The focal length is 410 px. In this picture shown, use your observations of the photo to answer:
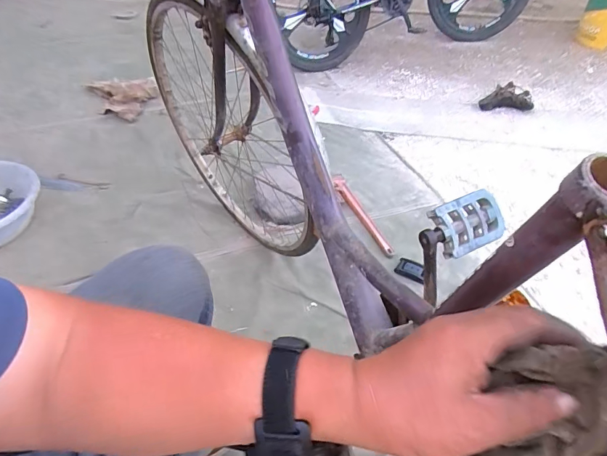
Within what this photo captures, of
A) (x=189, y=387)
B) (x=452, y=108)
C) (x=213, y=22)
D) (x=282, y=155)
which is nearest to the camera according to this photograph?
(x=189, y=387)

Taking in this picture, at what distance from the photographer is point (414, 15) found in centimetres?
201.8

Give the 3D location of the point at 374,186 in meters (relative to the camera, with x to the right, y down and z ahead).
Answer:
(0.226, -0.133, 1.304)

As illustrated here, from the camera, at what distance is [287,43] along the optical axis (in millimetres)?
1763

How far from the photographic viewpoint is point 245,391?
25.5 centimetres

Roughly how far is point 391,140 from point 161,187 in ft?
2.680

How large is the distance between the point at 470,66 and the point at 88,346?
6.329ft

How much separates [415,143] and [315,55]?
0.649 metres

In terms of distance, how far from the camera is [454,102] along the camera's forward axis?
160.4cm

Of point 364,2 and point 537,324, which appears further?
point 364,2

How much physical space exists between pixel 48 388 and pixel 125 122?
5.067 feet

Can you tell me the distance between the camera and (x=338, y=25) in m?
1.683

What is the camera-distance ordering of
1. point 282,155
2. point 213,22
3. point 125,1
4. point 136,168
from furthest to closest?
point 125,1
point 136,168
point 282,155
point 213,22

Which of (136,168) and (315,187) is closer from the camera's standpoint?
(315,187)

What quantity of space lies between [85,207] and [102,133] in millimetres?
453

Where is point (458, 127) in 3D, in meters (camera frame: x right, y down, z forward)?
(0.569, -0.369, 1.498)

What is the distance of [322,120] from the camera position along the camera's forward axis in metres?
1.553

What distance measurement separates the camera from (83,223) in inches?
48.32

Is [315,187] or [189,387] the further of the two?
[315,187]

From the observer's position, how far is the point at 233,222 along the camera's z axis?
1.196 m

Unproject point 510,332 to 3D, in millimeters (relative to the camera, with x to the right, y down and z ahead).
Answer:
(118, 60, 232)

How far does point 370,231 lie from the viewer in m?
1.158

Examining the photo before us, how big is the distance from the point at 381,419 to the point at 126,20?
2707 millimetres
